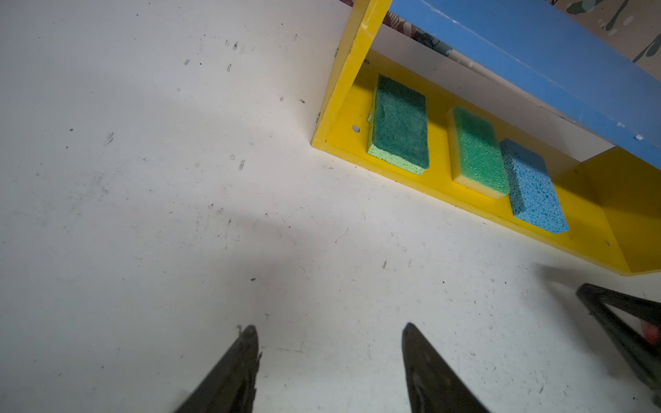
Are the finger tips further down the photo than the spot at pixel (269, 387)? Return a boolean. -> False.
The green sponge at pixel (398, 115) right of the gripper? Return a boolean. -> True
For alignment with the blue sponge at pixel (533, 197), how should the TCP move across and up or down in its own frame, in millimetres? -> The alignment correction needed for the blue sponge at pixel (533, 197) in the tool frame is 272 mm right and 46 mm down.
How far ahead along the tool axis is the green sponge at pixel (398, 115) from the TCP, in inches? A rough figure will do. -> Close to 9 in.
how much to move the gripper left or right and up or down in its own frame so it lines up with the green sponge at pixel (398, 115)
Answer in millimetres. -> It's 80 mm right and 50 mm up in the gripper's frame.
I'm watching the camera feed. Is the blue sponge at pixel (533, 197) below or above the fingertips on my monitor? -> The blue sponge at pixel (533, 197) appears above the fingertips in the image.
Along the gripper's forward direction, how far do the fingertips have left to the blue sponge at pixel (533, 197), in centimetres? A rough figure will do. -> Something like 21 cm.
